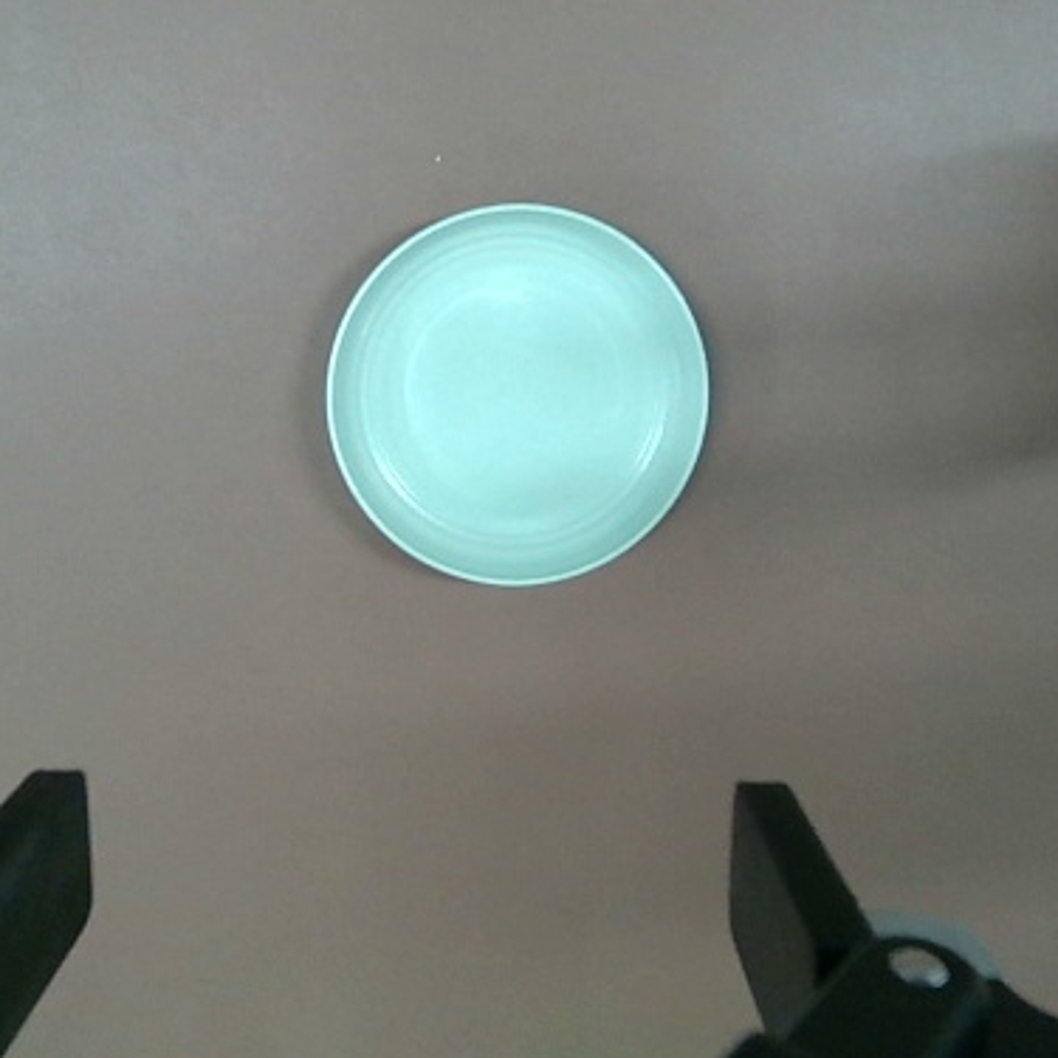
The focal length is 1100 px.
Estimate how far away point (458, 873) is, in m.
0.581
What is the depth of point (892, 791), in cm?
57.5
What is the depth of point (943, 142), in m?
0.528
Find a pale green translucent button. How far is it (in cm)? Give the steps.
Location: (517, 376)
Opposite edges: (382, 529), (652, 260)
Span in the image = √((652 − 382)² + (529 − 260)²) = 381 px
Physical span ≈ 18.6 cm
Distance from the camera = focal length × physical span ÷ span in the image = 1100 × 18.6 ÷ 381 = 53.7 cm
